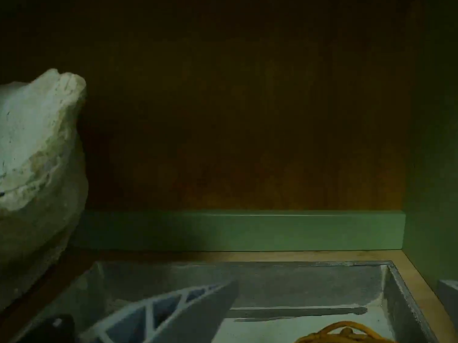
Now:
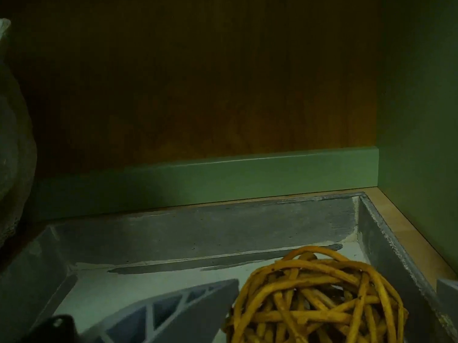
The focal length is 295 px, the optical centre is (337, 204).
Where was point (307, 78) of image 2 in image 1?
[345, 145]
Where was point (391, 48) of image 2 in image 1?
[424, 126]
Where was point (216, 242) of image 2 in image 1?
[252, 296]
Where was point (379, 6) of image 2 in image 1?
[415, 86]
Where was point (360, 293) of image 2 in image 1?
out of view
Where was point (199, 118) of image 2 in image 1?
[243, 173]
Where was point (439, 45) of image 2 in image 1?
out of view
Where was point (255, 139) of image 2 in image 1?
[292, 195]
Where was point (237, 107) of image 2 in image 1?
[279, 166]
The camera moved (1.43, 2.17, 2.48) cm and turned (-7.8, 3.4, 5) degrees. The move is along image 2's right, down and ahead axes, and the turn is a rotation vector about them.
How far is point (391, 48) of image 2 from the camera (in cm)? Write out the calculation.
Match in image 1: (424, 126)
Lens distortion: too large to triangulate
Estimated depth ≈ 30.2 cm
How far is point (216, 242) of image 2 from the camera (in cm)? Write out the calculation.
Match in image 1: (252, 296)
Lens distortion: small
Corrected for the turn = (252, 296) rotated by (7.8, -3.4, -5) degrees = (243, 262)
Disparity in x = 243 - 216 = 27 px
Pixels from centre = 243 - 337 = -94 px
Depth = (focal length * move right - pixels from centre * move ahead) / disparity = (295 * 1.43 - (-94) * 2.48) / 27 = (421.85 - (-233.12)) / 27 = 654.97 / 27 = 24.3 cm
